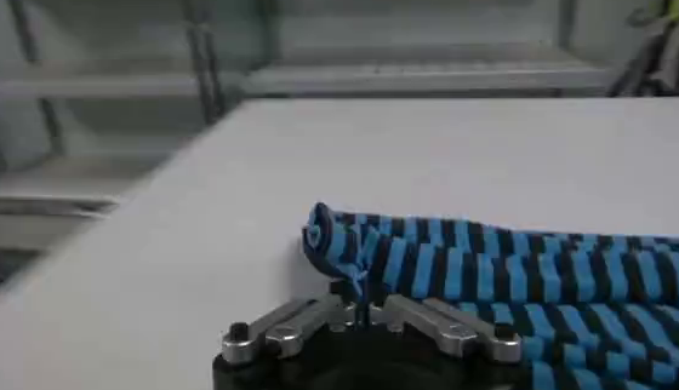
Q: The point at (446,206) — depth? In inches, please. A rough figure will do. Say it as you would aloud.
A: Twelve inches
Q: Where along the depth axis is the point at (201,16), counting from the camera? In inches, please. A rough figure will do. Say it as you would aloud.
A: Thirty-five inches
Q: how far behind the shirt located at (479,277), depth-wise, is the worktop located at (431,158)? In inches, please. A rough figure will do. Say it as you would aloud.
A: Seven inches
Q: How much distance lies between the worktop located at (431,158) and the shirt located at (479,277), point to point? In inches, please. A rough figure will do. Say it as you would aloud.
A: Eight inches
Q: How far does the point at (469,35) lie from the point of view of this shot? In inches, please. A rough figure will do. Say it as you would aloud.
A: Fifty inches
